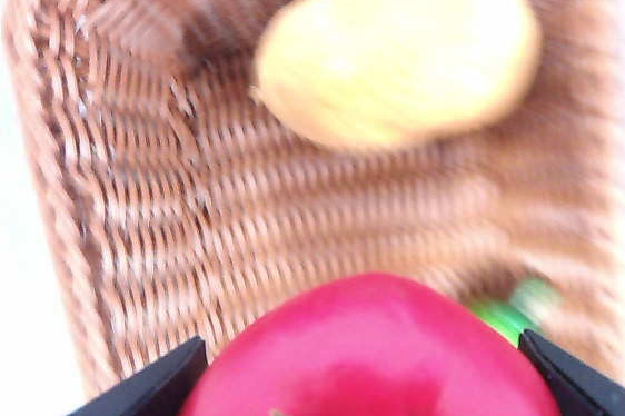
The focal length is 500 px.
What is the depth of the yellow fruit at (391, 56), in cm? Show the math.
Real size ≈ 9.9 cm
Edge pixels: (254, 95), (534, 16)
Size in pixels = √((534 − 254)² + (95 − 16)²) = 291 px
Depth = focal length × real size ÷ size in pixels = 500 × 9.9 ÷ 291 = 17.0 cm
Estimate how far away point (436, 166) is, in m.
0.223
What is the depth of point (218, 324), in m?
0.233
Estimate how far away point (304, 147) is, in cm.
22.5
